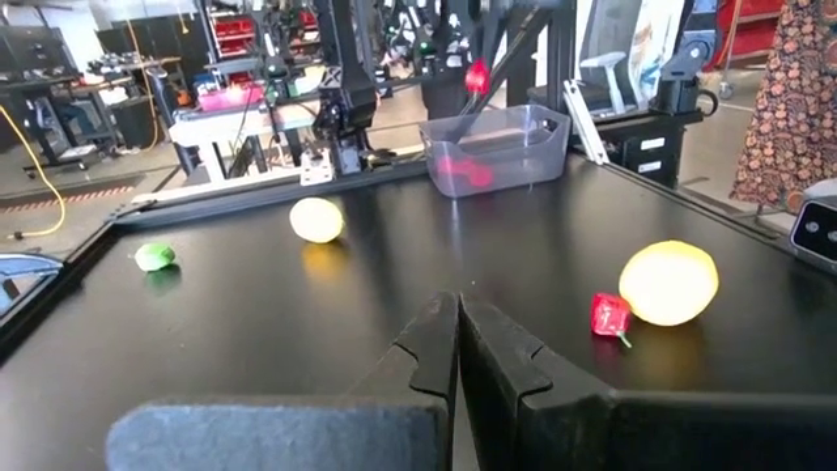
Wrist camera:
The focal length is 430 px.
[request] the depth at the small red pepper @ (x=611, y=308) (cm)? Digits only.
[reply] 30.4
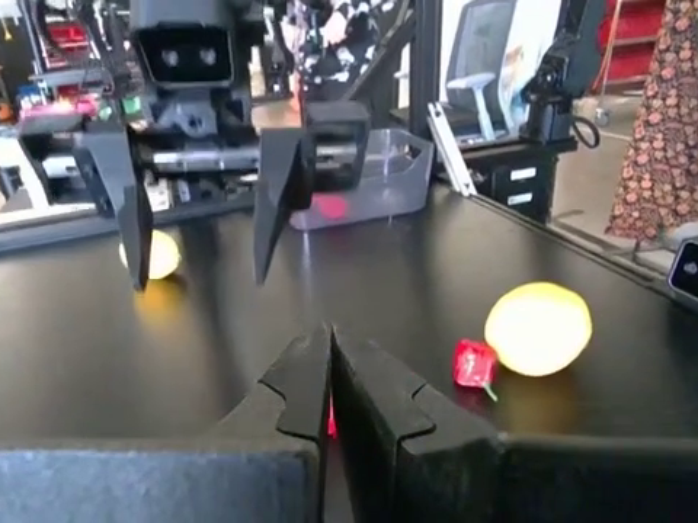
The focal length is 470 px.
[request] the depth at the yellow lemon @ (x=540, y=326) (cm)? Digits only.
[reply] 29.8
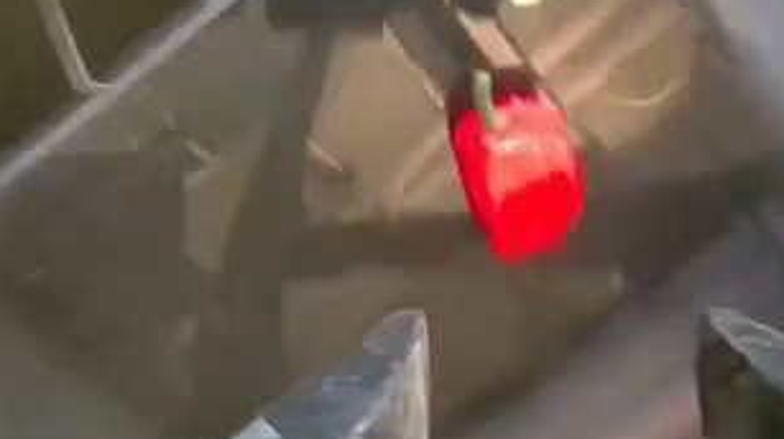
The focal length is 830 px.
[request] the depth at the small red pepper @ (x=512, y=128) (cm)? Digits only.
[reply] 17.3
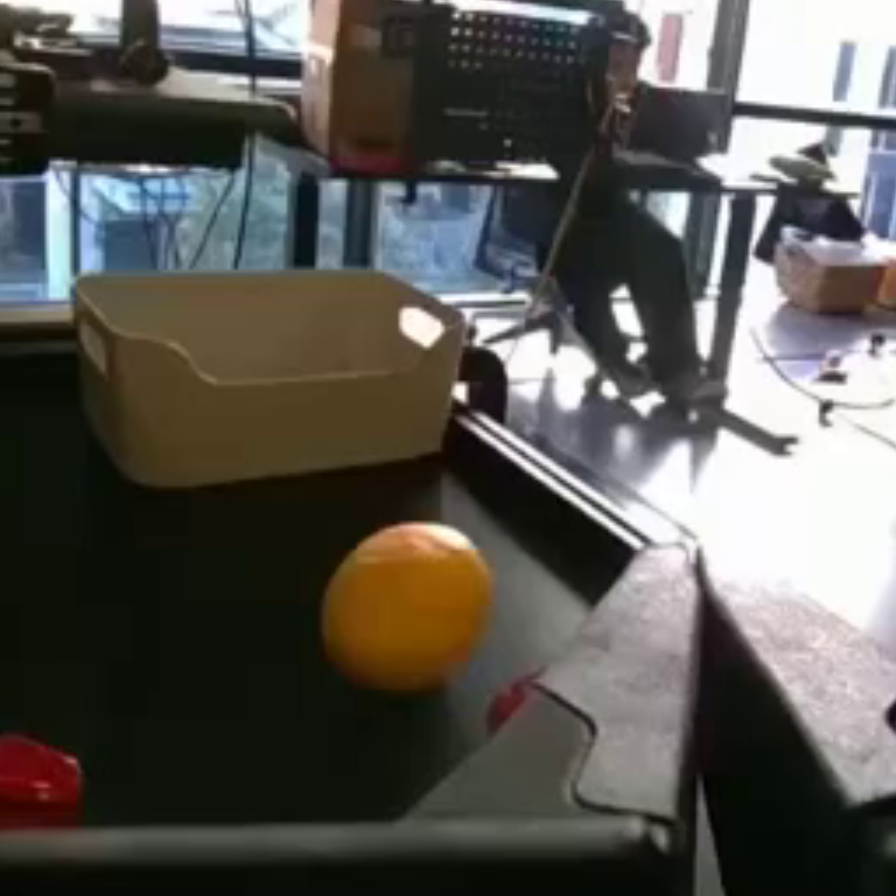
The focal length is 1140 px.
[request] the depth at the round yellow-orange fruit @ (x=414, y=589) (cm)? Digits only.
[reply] 40.1
